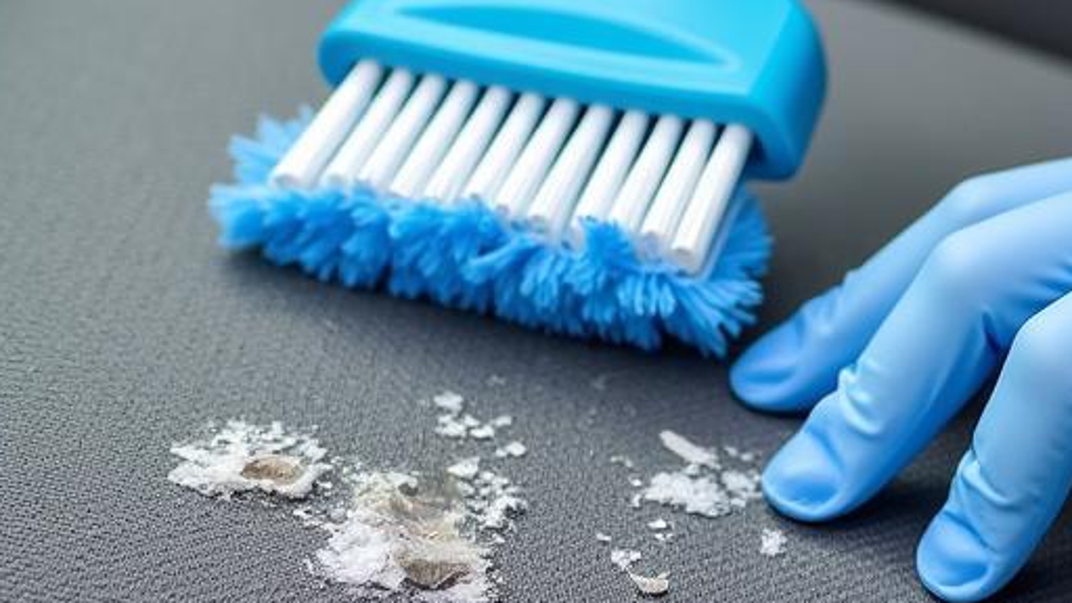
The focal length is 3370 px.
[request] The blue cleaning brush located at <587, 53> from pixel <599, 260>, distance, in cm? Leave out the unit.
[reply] 4.3
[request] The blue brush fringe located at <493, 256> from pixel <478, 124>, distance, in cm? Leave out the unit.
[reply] 3.0
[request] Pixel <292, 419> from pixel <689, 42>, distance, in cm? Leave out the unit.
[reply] 9.7
